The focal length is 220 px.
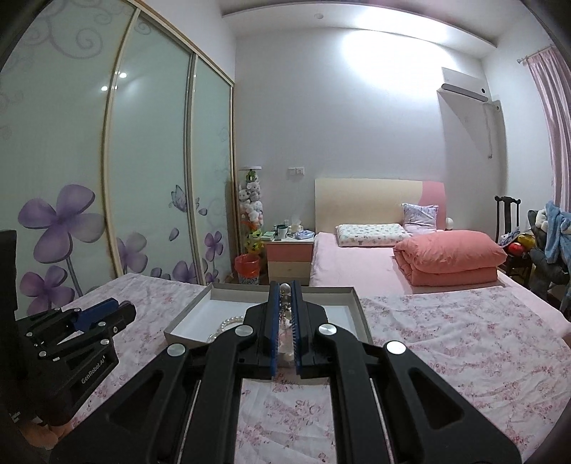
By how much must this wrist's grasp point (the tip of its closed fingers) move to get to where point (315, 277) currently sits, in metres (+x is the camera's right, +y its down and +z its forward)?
(0.179, 0.238, 1.158)

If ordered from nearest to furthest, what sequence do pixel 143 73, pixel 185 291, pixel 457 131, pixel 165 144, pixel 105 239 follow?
pixel 185 291, pixel 105 239, pixel 143 73, pixel 165 144, pixel 457 131

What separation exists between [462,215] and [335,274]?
1928mm

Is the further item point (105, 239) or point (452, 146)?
point (452, 146)

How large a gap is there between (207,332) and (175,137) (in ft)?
4.758

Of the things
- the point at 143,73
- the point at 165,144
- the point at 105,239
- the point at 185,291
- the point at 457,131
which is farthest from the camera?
the point at 457,131

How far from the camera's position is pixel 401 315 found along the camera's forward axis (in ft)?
1.212

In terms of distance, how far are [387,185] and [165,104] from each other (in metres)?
2.092

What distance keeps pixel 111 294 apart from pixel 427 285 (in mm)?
1411

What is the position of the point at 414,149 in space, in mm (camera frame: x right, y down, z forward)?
(1395, -888, 1957)

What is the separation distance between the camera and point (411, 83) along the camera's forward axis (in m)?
1.795

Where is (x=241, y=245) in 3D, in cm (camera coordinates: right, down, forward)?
(-48.6, 15.1, 242.6)

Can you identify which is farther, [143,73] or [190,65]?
[190,65]

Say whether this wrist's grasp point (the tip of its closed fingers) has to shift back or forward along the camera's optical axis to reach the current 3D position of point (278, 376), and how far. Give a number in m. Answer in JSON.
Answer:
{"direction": "forward", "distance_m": 0.126}

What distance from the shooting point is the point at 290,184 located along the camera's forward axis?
89.49 inches

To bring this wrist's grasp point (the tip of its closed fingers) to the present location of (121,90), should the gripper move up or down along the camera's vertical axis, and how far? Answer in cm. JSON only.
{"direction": "up", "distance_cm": 79.7}

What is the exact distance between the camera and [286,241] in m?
2.034

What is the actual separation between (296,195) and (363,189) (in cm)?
70.1

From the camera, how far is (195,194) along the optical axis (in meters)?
1.622

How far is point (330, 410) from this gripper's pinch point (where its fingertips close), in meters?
0.190

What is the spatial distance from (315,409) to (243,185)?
217.0cm

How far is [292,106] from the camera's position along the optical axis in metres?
2.105

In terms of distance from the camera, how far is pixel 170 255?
135.7cm

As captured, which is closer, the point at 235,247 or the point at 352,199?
the point at 352,199

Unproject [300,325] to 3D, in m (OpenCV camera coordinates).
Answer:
(0.006, 0.038, 0.084)

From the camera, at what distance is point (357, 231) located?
1874 millimetres

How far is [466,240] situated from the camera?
982 millimetres
